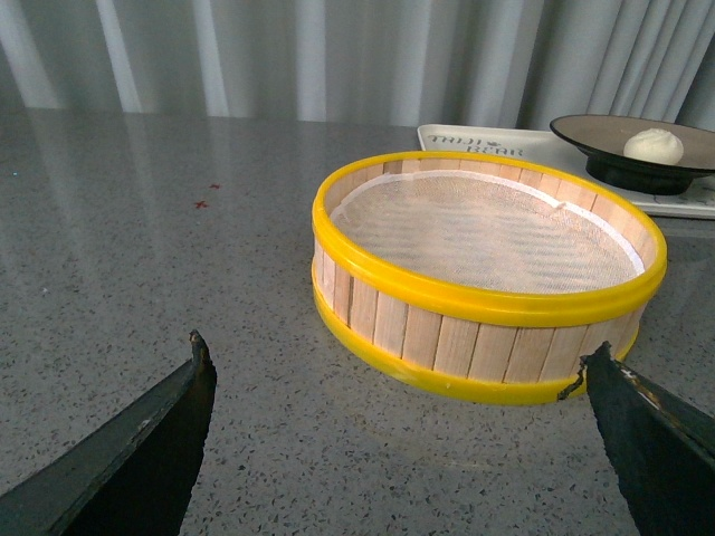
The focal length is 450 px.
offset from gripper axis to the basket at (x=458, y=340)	right: 4 centimeters / down: 7 centimeters
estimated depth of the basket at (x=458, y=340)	22 centimeters
